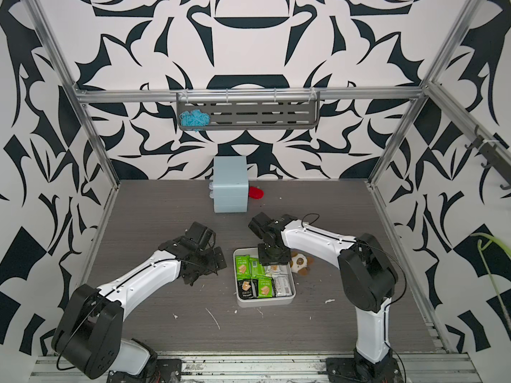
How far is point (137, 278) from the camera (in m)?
0.509
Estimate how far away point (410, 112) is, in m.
0.982
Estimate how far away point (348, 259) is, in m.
0.514
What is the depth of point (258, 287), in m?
0.885
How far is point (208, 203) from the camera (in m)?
1.128
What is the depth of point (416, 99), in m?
0.945
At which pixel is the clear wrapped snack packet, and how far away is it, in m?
(282, 282), 0.890 m
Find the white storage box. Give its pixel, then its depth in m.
(238, 251), 0.951 m
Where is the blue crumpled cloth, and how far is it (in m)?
(195, 117), 0.921 m
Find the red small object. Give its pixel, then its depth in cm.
(257, 194), 117.0 cm
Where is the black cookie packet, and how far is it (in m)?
(248, 289), 0.876 m
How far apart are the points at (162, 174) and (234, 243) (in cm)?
48.6
